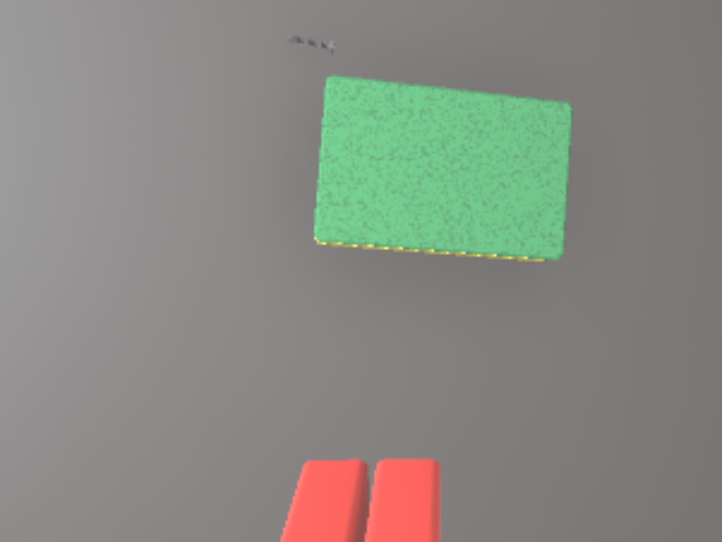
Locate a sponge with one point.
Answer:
[442, 171]

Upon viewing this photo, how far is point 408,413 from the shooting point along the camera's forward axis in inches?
12.49

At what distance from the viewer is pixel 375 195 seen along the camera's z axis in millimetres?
288

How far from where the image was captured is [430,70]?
0.318m

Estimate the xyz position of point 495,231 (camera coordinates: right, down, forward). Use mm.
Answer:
(51, -15, 290)

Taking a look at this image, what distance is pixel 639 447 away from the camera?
1.054 feet

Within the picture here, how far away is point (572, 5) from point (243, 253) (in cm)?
17.3

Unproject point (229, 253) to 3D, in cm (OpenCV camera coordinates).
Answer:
(-5.1, -0.7, 31.4)

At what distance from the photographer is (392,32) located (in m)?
0.317

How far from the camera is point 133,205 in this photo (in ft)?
1.026

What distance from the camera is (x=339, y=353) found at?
1.037ft

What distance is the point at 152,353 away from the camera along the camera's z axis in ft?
1.027
